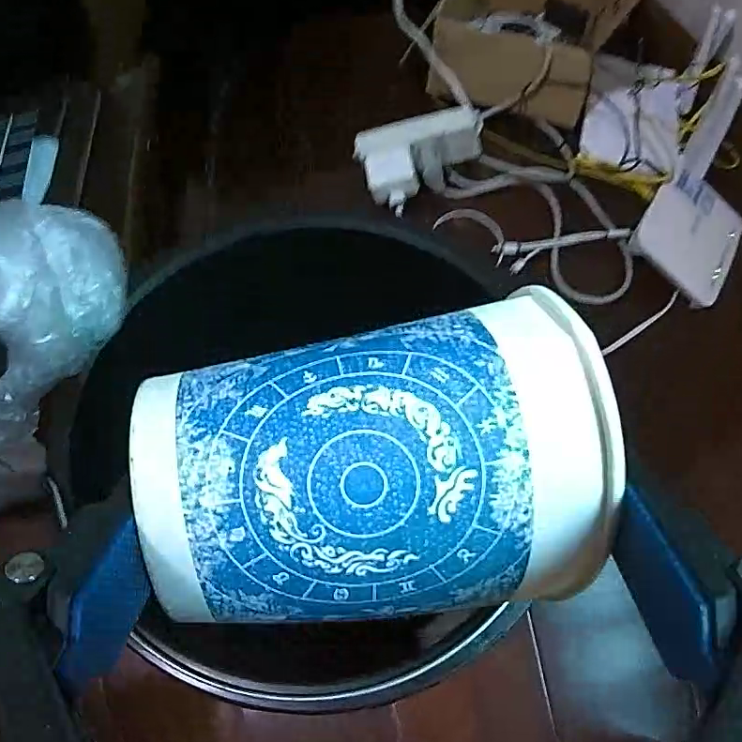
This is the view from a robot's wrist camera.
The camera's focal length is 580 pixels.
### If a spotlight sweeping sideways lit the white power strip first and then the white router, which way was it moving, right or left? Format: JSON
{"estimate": "right"}

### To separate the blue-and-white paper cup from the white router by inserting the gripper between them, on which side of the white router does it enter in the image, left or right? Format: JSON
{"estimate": "left"}

